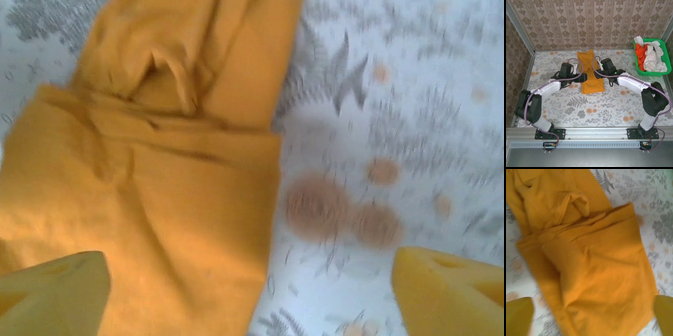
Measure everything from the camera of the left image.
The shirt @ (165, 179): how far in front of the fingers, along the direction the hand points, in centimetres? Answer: Estimated 9.9 cm.
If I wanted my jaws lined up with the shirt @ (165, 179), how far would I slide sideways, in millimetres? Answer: About 47 mm to the left, I think.
